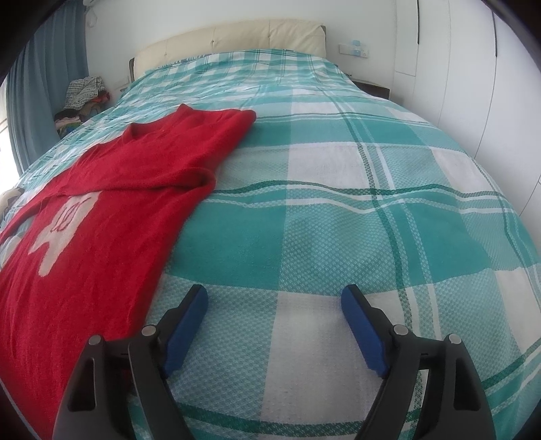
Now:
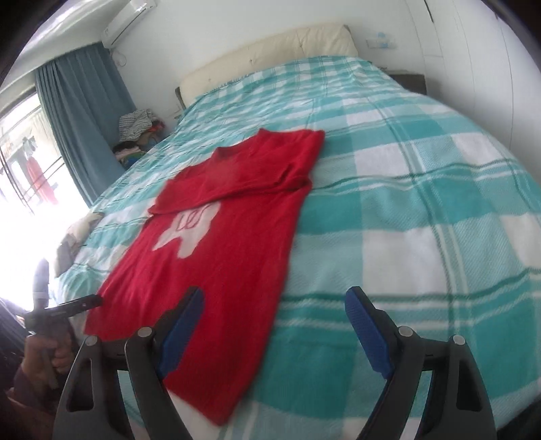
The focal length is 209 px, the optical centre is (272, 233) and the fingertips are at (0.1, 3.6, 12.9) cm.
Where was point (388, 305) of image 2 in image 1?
out of view
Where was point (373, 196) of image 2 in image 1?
[307, 218]
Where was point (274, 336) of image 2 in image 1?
out of view
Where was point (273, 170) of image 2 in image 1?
[172, 157]
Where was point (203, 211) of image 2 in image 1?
[80, 205]
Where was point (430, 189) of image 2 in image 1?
[403, 215]
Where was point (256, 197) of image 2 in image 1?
[138, 194]
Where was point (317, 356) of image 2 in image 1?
out of view
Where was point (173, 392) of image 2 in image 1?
out of view
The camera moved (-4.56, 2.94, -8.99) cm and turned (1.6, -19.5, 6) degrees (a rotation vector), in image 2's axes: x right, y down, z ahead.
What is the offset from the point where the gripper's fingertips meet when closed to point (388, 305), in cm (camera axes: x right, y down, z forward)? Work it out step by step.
Match in image 1: out of view, so can't triangulate
Estimated depth ≈ 13.0 cm
Right of the camera ≈ 8.5 cm
Down from the camera ≈ 5.3 cm
From the fingertips = (right, down, depth) − fingertips = (8.5, 5.3, 13.0) − (0.1, 3.6, 12.9) = (8.4, 1.7, 0.1) cm
Between the fingers? no
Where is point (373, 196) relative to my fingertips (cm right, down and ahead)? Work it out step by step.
Match in image 1: (307, 218)
Lens distortion: too large to triangulate
Estimated depth ≈ 21.7 cm
Right of the camera ≈ 11.5 cm
Down from the camera ≈ -4.2 cm
From the fingertips = (right, down, depth) − fingertips = (11.5, -4.2, 21.7) − (0.1, 3.6, 12.9) = (11.4, -7.8, 8.8) cm
Between the fingers? no
